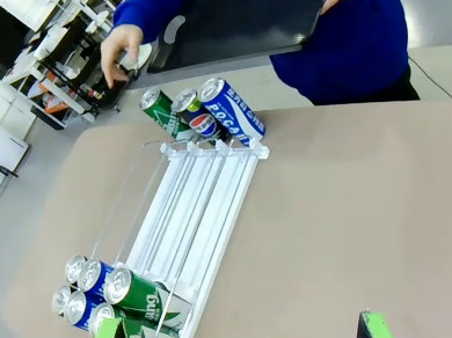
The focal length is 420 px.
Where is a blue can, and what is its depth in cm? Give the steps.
Location: (220, 100)
Opposite edges: (205, 82), (257, 139)
Size in pixels = √((257 − 205)² + (139 − 82)²) = 77 px
Real size ≈ 13.0 cm
Distance from the camera = focal length × real size / size in pixels = 420 × 13.0 / 77 = 70.9 cm
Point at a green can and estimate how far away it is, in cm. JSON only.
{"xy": [155, 103], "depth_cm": 74.2}
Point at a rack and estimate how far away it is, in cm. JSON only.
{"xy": [174, 242], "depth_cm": 71.2}
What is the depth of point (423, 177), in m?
0.525
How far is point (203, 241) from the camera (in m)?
0.675
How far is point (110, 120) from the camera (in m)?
3.072
